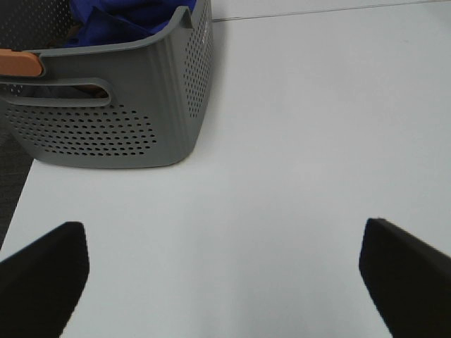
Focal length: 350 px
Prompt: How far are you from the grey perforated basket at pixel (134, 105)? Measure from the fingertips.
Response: approximately 28 centimetres

